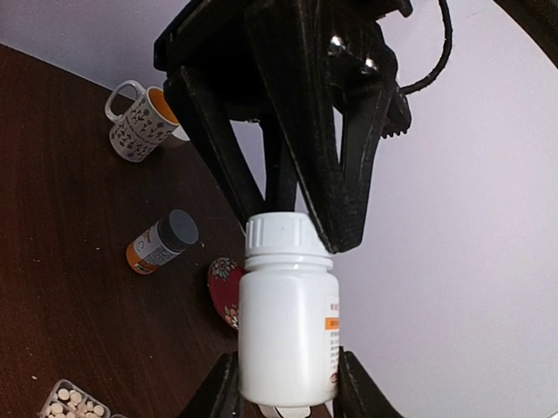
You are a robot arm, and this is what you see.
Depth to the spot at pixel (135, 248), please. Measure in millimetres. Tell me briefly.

Roughly 369 millimeters from the viewpoint.

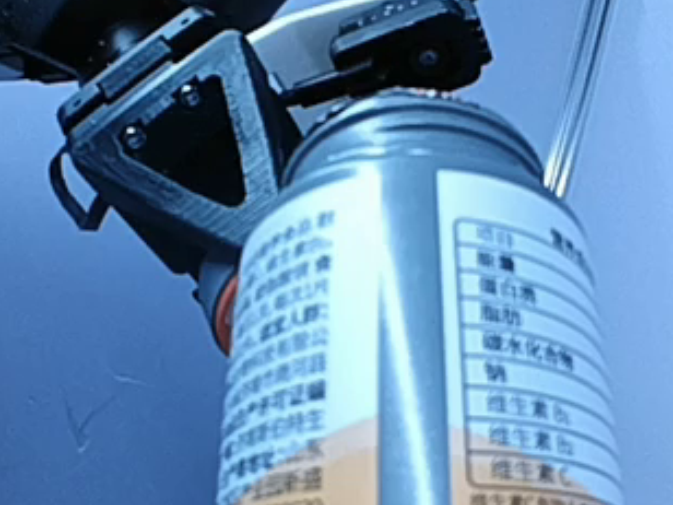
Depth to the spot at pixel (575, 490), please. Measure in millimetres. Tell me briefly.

Roughly 71 millimeters from the viewpoint.

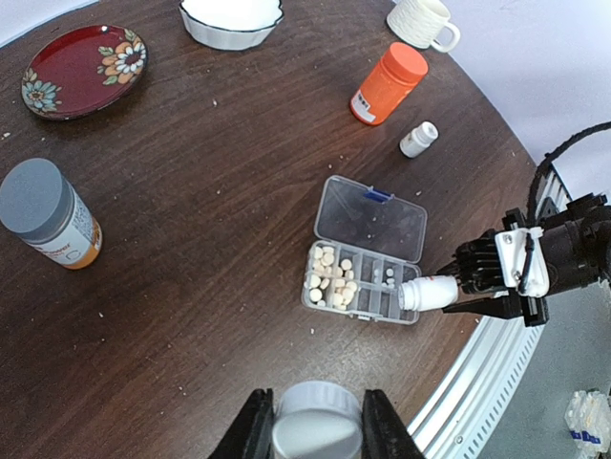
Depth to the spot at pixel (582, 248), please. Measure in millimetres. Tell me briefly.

Roughly 193 millimeters from the viewpoint.

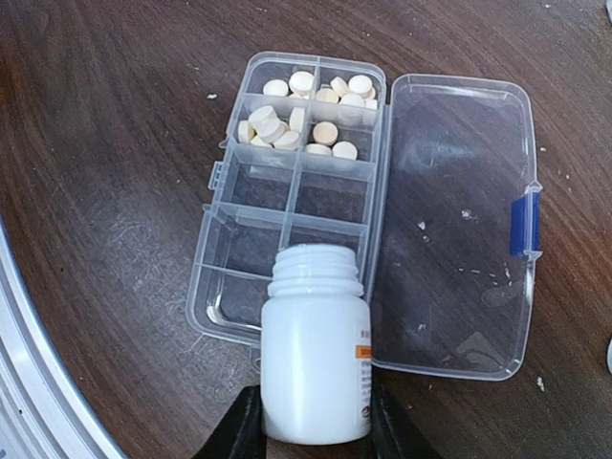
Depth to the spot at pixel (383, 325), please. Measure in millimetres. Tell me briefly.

Roughly 130 millimeters from the viewpoint.

